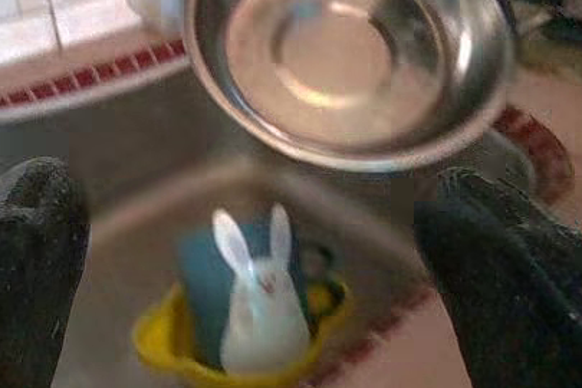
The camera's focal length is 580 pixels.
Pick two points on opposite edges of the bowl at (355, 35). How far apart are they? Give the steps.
Actual span: about 14.5 cm
Opposite edges: (185, 7), (513, 62)
Apparent span = sqrt((513 - 185)^2 + (62 - 7)^2) = 333 px
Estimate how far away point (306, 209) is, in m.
0.552
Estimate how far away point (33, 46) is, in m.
0.525
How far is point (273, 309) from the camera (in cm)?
35.2
